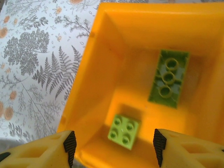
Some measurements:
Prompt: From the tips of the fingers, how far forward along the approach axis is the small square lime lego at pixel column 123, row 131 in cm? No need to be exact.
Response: ~5 cm

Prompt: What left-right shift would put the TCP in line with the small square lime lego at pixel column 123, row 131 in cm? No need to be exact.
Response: right by 1 cm

